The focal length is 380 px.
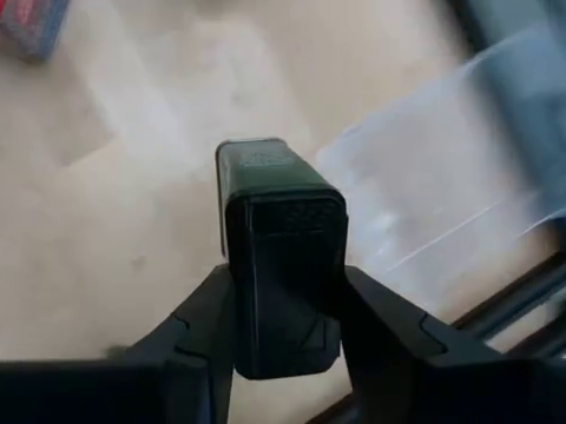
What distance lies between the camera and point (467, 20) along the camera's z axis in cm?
34.1

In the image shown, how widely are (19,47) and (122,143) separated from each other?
0.09 metres

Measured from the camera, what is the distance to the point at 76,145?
0.28m

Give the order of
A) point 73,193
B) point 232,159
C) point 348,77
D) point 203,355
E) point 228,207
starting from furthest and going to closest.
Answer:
point 348,77, point 73,193, point 232,159, point 228,207, point 203,355

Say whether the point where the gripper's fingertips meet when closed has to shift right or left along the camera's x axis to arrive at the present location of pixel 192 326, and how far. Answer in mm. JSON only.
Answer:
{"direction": "left", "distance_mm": 17}

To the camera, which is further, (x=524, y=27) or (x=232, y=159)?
(x=524, y=27)

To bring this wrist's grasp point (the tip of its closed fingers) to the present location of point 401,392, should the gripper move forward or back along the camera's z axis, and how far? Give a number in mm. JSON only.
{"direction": "back", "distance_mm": 43}

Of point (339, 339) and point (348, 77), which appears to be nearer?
point (339, 339)

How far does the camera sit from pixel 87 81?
278 millimetres

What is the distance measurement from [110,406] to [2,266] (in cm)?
30.2

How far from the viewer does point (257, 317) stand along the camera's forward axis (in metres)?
0.10

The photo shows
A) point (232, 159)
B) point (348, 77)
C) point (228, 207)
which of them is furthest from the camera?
point (348, 77)

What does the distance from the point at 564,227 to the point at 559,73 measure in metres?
0.14

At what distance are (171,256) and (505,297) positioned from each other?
0.30 meters

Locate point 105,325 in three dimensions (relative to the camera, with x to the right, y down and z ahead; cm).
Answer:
(-13.8, 8.9, 28.7)

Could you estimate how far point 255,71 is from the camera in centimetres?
31.1

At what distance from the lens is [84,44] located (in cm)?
27.7

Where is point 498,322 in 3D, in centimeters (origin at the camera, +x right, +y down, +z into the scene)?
(18.8, 9.7, 35.3)

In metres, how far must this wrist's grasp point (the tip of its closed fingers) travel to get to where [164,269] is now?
0.21

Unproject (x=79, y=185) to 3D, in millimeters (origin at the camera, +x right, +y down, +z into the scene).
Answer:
(-155, -20, 279)

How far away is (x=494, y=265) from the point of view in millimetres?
368

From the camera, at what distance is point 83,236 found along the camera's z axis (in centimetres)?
28.1

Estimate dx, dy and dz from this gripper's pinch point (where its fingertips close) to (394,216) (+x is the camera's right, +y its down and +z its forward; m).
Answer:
(0.096, -0.015, 0.236)

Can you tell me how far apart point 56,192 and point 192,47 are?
0.15 metres

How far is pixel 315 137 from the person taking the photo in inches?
12.80

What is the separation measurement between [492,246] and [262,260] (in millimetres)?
335

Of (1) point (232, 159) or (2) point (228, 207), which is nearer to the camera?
(2) point (228, 207)
